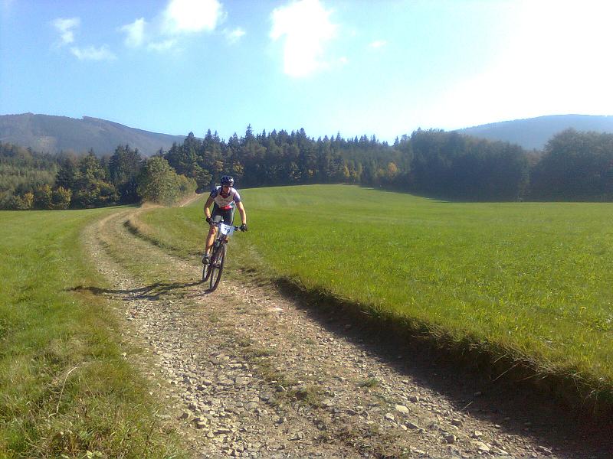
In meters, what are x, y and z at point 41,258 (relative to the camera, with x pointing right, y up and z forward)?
(-9.32, -1.01, 13.71)

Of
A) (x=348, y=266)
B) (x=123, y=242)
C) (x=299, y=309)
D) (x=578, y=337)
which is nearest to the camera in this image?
(x=578, y=337)

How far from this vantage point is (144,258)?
1336 cm

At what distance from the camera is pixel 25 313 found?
6.96 meters

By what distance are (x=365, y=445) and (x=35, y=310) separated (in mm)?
6565

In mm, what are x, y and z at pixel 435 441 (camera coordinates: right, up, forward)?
(1221, -2003, 3684)

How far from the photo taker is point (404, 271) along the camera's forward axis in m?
10.4

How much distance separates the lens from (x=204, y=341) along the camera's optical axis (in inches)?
239

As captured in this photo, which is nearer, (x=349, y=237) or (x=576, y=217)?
(x=349, y=237)

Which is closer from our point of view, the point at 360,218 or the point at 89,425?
the point at 89,425

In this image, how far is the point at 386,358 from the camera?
217 inches

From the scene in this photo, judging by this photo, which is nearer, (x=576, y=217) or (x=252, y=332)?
(x=252, y=332)

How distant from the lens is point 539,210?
5072cm

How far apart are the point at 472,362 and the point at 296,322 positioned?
3.04 meters

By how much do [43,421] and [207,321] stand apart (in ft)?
11.3

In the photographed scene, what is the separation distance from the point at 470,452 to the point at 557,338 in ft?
8.71

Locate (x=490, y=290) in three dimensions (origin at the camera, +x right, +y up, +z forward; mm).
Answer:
(3945, -1309, 8375)

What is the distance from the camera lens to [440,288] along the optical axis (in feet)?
27.6

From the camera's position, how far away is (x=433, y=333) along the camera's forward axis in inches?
220

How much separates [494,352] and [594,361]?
1013 millimetres

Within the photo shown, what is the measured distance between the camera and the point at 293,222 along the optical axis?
2775cm

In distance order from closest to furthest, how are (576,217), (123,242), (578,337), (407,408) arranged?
1. (407,408)
2. (578,337)
3. (123,242)
4. (576,217)

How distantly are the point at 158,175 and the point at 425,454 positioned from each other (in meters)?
70.9
